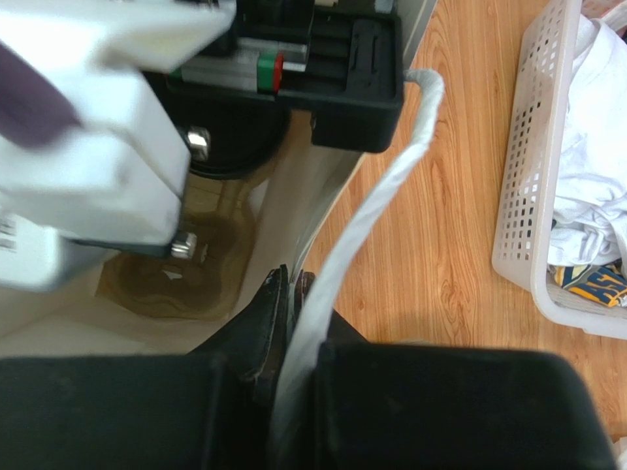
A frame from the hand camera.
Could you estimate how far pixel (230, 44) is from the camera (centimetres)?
Its depth is about 9.8 cm.
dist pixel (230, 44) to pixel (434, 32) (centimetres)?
About 41.7 cm apart.
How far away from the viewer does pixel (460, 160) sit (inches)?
Around 18.1 in.
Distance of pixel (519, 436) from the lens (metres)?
0.031 m.
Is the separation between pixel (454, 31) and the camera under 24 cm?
No
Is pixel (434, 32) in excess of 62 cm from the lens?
No
